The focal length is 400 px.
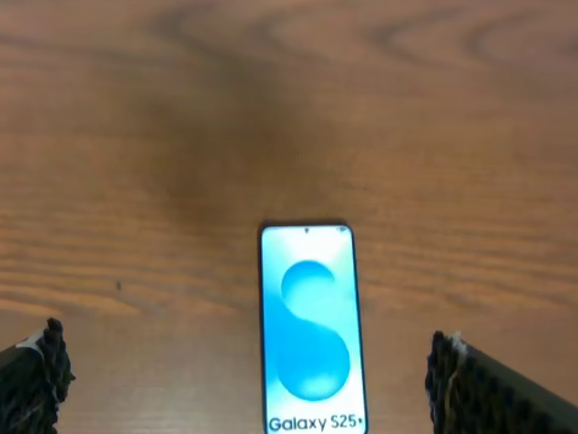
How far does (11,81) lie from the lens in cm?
31.2

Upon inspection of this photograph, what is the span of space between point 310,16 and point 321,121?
0.11 m

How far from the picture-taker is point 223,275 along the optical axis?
0.30 m

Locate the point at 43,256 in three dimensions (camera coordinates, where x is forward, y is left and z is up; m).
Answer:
(0.285, 0.187, -0.030)

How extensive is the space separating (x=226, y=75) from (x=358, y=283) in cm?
20.9

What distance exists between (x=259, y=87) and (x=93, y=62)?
0.14 meters

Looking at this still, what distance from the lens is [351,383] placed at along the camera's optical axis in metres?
0.29

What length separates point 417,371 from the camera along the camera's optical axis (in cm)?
31.4

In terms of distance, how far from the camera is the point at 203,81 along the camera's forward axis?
340 millimetres

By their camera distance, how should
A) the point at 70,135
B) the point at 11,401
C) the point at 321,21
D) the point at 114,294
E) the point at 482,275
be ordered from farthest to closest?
the point at 321,21 > the point at 482,275 > the point at 70,135 > the point at 114,294 > the point at 11,401

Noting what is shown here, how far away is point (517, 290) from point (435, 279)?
7.0 centimetres

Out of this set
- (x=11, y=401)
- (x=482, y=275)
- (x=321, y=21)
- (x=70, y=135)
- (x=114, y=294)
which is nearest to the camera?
(x=11, y=401)

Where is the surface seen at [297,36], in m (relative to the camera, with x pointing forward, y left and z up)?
(0.365, -0.007, 0.166)

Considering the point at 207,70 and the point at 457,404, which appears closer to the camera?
the point at 457,404

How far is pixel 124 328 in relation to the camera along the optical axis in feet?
0.93

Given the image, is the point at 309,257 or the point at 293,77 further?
the point at 293,77

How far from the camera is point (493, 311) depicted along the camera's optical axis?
13.17 inches

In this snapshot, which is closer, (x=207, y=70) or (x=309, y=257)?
(x=309, y=257)

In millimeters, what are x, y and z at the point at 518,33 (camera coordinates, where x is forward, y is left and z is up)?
(406, -223, 179)

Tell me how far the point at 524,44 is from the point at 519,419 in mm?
430

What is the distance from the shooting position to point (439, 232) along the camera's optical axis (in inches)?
13.51

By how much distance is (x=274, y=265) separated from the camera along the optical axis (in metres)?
0.30

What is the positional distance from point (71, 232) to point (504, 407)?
300 mm
